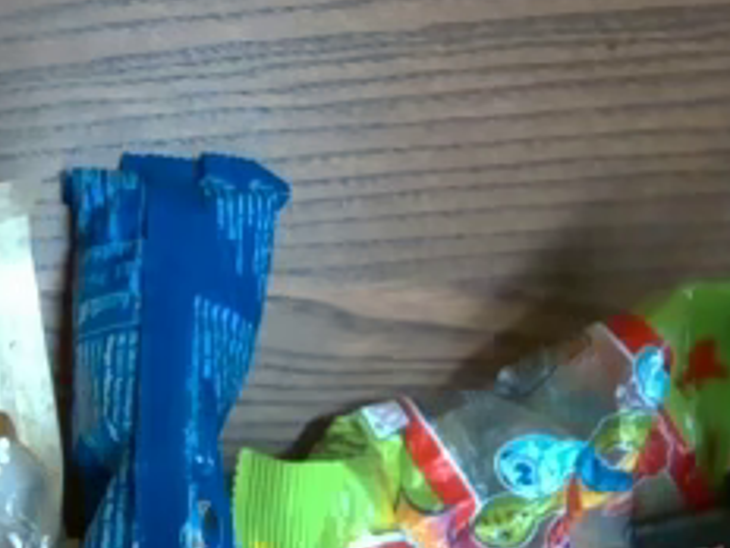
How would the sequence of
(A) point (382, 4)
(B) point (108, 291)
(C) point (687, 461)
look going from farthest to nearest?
(A) point (382, 4) > (C) point (687, 461) > (B) point (108, 291)

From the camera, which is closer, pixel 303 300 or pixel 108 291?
pixel 108 291

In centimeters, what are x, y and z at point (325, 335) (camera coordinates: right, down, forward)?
(-1.3, 1.8, 30.2)

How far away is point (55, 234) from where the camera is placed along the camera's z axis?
27.0 cm

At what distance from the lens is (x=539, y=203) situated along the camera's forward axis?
33.2 cm

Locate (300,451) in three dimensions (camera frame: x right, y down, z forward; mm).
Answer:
(-20, 51, 297)

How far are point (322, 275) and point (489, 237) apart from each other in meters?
0.06

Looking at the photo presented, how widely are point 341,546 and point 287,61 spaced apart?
0.452 feet

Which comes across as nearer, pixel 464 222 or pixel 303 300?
pixel 303 300

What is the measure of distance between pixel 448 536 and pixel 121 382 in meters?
0.10

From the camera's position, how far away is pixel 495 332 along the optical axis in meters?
0.32

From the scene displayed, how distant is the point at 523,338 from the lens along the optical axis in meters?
0.33

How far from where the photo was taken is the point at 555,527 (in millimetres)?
280

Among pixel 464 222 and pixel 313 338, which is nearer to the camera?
pixel 313 338

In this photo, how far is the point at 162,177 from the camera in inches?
10.43

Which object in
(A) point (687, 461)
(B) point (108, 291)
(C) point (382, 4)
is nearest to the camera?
(B) point (108, 291)

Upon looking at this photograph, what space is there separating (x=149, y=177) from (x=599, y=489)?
143 mm

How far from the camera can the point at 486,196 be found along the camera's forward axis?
0.32 meters

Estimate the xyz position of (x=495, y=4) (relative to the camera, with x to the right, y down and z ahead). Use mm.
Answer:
(39, -84, 329)

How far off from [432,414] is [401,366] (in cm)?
2.4

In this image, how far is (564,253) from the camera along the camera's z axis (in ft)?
1.10

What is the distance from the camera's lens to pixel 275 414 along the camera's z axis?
0.967 ft

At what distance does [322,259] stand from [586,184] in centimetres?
9.3
